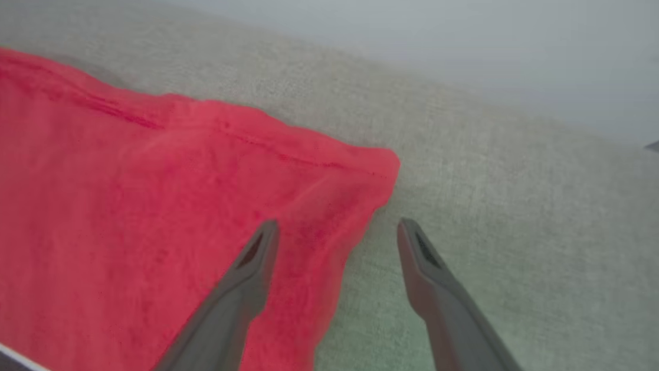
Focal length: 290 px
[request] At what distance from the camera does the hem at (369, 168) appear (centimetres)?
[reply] 17.7 centimetres
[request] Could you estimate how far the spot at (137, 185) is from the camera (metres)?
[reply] 0.166 metres
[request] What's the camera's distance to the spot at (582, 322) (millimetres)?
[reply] 149 millimetres
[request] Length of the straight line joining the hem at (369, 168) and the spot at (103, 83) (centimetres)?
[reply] 19.2 centimetres
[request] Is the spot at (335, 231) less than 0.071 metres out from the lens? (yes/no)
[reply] no
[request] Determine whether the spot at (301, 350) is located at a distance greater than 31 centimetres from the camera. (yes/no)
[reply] no
